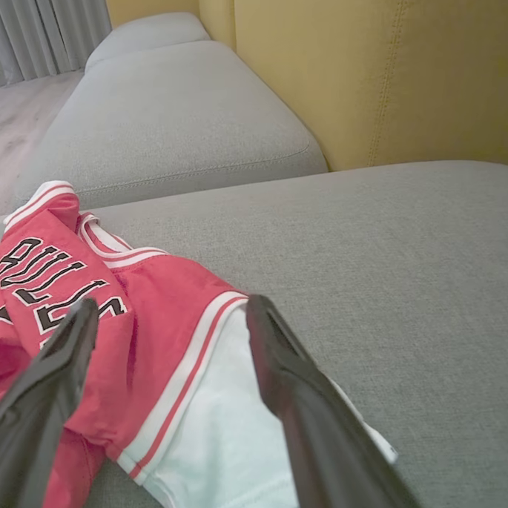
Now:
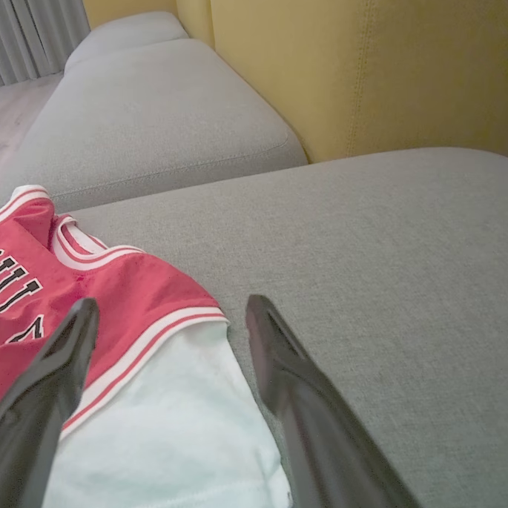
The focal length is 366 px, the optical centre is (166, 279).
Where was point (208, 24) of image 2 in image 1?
[230, 27]
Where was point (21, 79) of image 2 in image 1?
[41, 75]
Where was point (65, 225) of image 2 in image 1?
[88, 223]
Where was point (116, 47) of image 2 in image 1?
[137, 47]
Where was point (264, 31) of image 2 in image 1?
[288, 36]
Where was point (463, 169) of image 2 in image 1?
[487, 184]
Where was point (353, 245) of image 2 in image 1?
[375, 256]
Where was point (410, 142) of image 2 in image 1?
[433, 154]
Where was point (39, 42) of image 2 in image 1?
[60, 39]
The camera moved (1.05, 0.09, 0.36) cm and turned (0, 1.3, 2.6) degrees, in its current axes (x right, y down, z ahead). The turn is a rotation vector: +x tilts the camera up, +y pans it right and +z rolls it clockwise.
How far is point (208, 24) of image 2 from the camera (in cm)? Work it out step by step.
In image 1: (230, 27)
Lens distortion: small
Without the rotation = (230, 27) rotated by (0, -1.3, -2.6) degrees = (210, 25)
Disparity in x = 210 - 208 = 2 px, too small to triangulate
Depth by eye ≈ 140.9 cm
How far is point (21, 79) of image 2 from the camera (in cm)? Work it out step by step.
In image 1: (41, 75)
Lens distortion: small
Without the rotation = (41, 75) rotated by (0, -1.3, -2.6) degrees = (22, 79)
Disparity in x = 22 - 21 = 1 px, too small to triangulate
Depth by eye ≈ 331.1 cm
